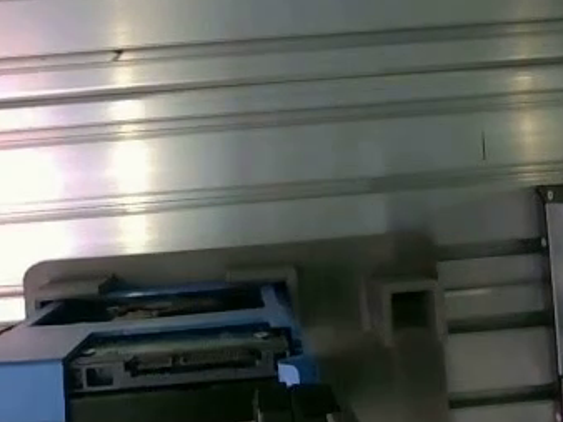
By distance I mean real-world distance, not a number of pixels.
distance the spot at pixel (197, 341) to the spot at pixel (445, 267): 7 in.
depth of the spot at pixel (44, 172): 14 in.
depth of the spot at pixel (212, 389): 8 in.
